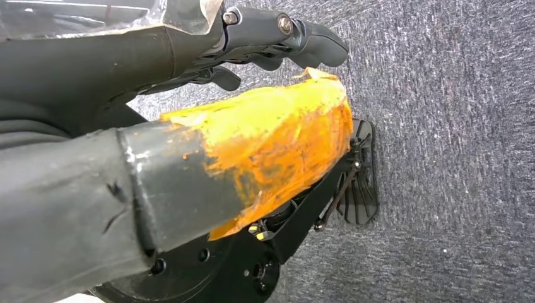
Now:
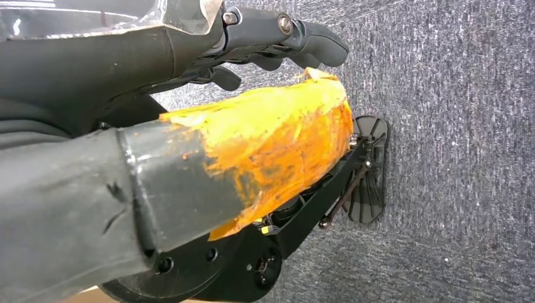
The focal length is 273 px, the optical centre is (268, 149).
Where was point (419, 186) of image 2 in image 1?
[409, 181]
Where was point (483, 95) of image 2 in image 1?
[456, 87]
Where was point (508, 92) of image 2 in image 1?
[478, 82]
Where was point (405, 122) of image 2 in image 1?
[388, 120]
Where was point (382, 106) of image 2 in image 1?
[364, 109]
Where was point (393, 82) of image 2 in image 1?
[371, 84]
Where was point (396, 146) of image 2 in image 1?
[382, 145]
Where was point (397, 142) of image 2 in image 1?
[383, 141]
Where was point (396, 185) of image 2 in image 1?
[387, 183]
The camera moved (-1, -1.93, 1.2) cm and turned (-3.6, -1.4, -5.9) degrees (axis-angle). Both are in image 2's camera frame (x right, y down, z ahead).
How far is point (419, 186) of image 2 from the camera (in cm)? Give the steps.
Same point in image 1: (409, 181)
Lens distortion: small
Without the rotation = (409, 181) rotated by (3.6, 1.4, 5.9) degrees = (413, 179)
Disparity in y = 179 - 186 = -7 px, too small to triangulate
Estimated depth ≈ 78.2 cm
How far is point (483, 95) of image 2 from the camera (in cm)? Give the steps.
Same point in image 1: (456, 87)
Lens distortion: small
Without the rotation = (456, 87) rotated by (3.6, 1.4, 5.9) degrees = (475, 88)
Disparity in x = 475 - 483 = -8 px, too small to triangulate
Estimated depth ≈ 71.6 cm
